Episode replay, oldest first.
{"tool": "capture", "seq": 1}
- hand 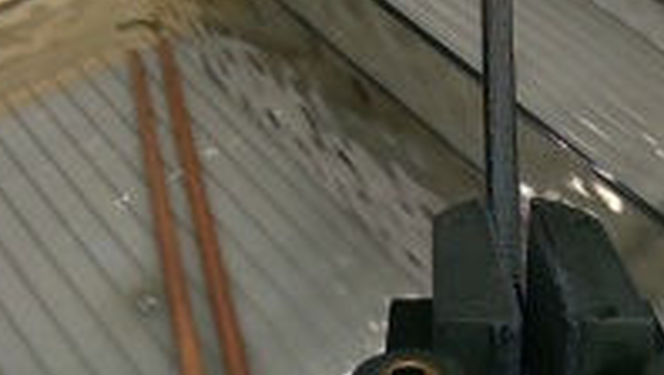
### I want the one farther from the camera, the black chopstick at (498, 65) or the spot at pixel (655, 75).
The spot at pixel (655, 75).

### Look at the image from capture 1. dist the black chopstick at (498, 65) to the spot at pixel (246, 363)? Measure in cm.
15.2 centimeters.

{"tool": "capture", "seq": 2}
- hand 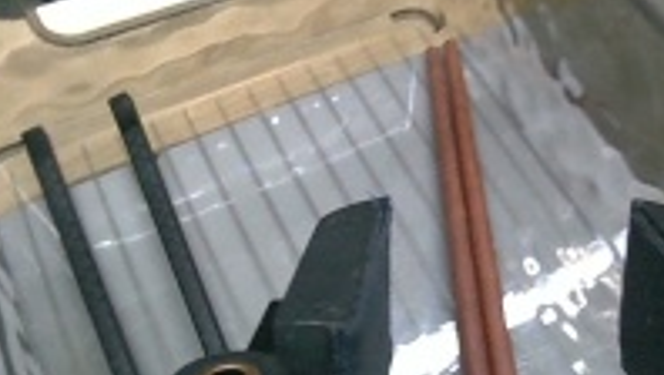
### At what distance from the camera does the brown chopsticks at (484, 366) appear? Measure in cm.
18.2 centimeters.

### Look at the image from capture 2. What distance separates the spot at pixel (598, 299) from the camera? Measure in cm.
19.2 centimeters.

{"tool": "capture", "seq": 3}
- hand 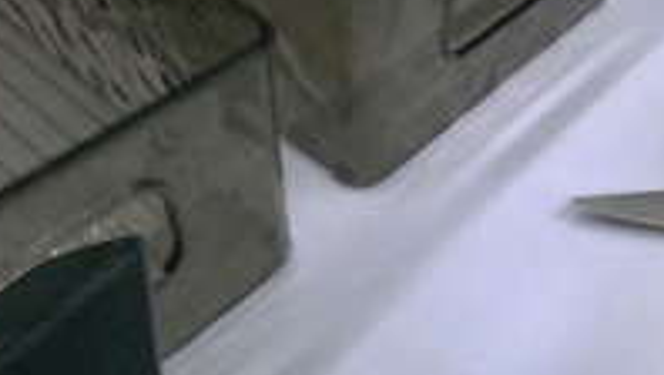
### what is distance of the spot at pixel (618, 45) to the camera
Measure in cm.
27.1 centimeters.

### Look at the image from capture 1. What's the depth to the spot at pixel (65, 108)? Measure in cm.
30.5 centimeters.

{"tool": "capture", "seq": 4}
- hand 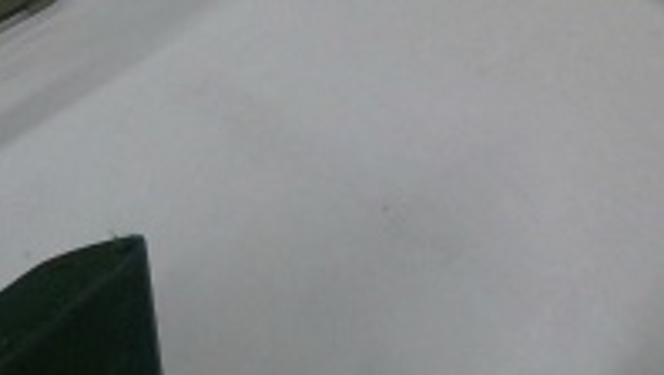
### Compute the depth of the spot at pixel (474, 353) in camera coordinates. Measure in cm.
13.5 centimeters.

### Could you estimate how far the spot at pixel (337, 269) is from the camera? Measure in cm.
14.7 centimeters.

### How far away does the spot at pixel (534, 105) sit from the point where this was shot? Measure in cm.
17.7 centimeters.

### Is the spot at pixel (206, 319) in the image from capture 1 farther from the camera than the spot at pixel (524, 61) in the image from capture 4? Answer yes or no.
Yes.

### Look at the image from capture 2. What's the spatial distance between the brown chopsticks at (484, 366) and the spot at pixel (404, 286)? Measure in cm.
3.1 centimeters.

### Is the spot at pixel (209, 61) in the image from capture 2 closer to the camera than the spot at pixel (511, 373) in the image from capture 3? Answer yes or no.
No.

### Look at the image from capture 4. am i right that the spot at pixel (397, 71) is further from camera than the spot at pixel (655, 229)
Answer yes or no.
Yes.

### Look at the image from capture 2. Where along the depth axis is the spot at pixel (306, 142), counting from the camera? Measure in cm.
22.5 centimeters.

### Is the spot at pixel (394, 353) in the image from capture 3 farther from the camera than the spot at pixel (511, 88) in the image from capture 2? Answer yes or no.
No.

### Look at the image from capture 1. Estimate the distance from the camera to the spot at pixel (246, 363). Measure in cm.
23.6 centimeters.

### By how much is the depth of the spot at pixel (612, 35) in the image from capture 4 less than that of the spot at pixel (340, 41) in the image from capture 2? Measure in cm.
4.7 centimeters.

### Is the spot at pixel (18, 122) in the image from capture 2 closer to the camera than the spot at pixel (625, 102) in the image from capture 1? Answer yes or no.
Yes.

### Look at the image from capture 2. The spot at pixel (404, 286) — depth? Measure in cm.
19.8 centimeters.

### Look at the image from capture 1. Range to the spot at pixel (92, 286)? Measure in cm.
25.7 centimeters.

